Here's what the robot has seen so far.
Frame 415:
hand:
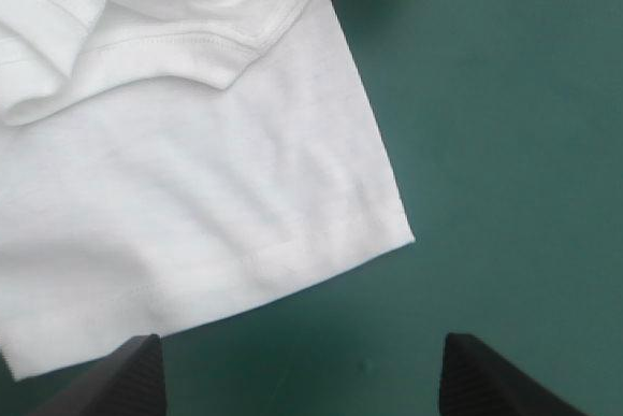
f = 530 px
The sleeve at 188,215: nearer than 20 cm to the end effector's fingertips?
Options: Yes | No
Yes
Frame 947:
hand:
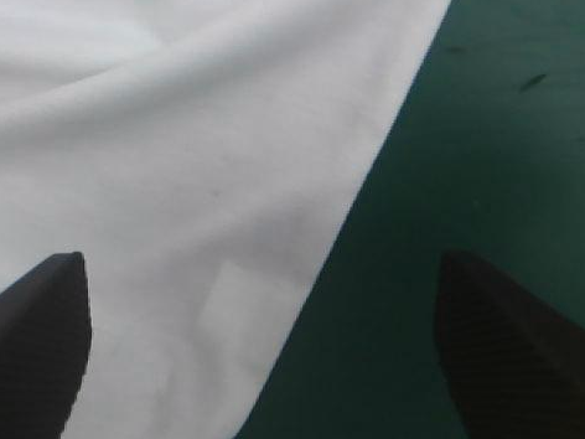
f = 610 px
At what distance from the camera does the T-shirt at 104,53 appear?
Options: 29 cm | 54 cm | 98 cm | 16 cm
16 cm
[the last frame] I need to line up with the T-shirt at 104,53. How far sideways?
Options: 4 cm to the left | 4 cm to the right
4 cm to the left
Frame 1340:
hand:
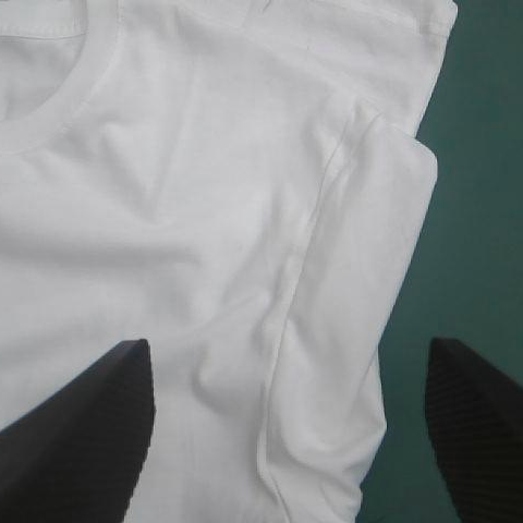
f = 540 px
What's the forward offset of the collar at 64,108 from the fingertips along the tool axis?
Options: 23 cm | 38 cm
23 cm
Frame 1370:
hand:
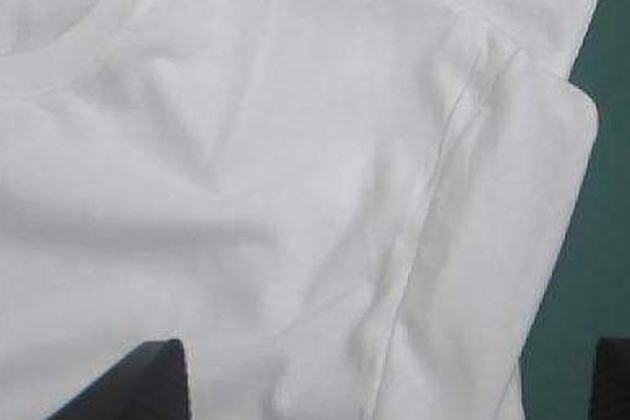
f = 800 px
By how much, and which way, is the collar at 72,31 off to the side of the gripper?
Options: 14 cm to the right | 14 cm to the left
14 cm to the left
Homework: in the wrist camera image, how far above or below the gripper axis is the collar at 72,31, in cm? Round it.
1 cm up
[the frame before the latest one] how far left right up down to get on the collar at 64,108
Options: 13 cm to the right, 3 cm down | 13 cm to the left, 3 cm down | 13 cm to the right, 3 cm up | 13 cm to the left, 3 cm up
13 cm to the left, 3 cm up
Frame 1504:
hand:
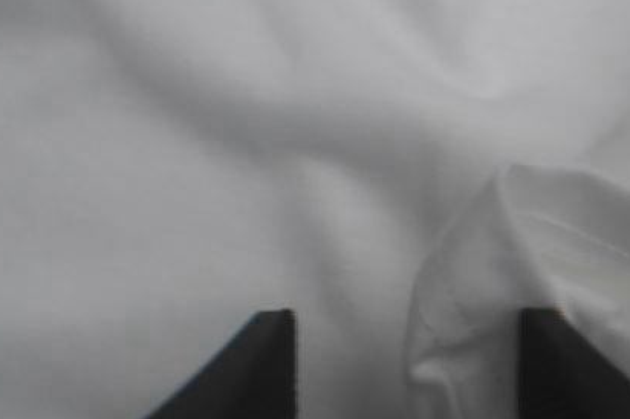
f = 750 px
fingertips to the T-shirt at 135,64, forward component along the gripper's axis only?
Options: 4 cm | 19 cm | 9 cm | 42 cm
9 cm
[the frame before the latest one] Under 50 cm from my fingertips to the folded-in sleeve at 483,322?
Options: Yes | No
Yes
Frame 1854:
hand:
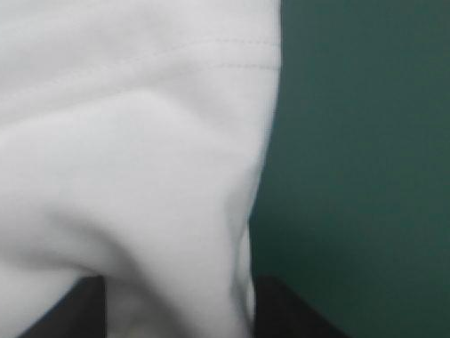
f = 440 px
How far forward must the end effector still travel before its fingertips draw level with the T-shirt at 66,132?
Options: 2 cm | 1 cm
2 cm
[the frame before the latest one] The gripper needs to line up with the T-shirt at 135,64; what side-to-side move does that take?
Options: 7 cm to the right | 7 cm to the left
7 cm to the left
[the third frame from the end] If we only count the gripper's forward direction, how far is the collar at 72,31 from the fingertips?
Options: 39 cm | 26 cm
26 cm
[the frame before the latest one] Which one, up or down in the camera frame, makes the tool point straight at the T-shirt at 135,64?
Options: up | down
up
